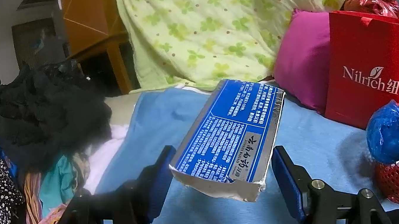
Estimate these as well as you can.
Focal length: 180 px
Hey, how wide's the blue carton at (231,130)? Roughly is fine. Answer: 6 cm
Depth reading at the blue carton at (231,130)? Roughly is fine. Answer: 12 cm
